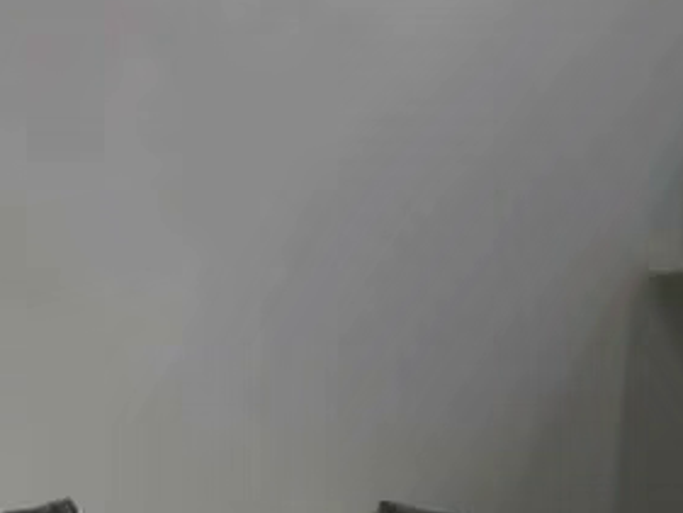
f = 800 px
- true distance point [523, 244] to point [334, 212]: 0.206m
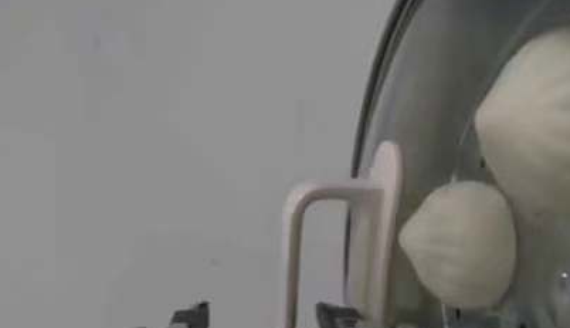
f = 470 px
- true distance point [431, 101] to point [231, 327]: 0.331m
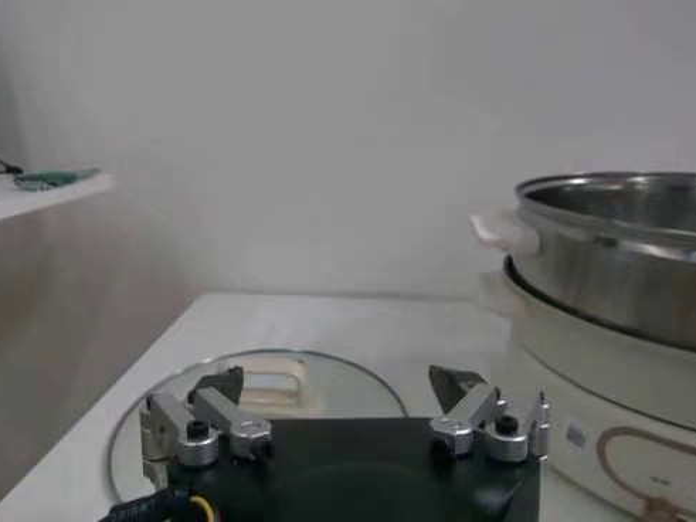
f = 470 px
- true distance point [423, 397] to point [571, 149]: 0.418m
